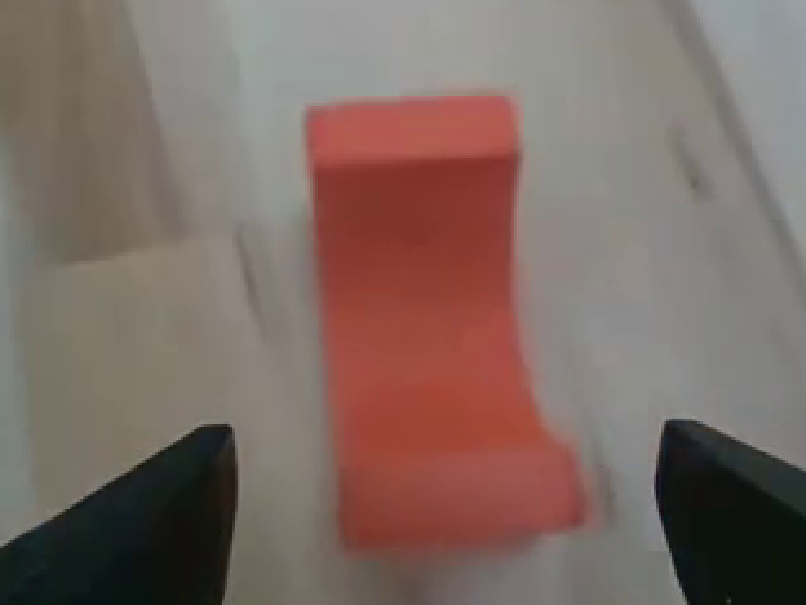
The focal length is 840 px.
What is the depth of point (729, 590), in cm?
8.7
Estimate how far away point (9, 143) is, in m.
0.144
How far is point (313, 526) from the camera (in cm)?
12.5
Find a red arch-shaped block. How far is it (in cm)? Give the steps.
Position in the image: (422, 314)
Endpoints: (422, 97), (467, 549)
Span in the image = √((467 − 422)² + (549 − 97)²) = 454 px
Real span ≈ 5.9 cm
Depth = focal length × real span / span in the image = 840 × 5.9 / 454 = 10.9 cm
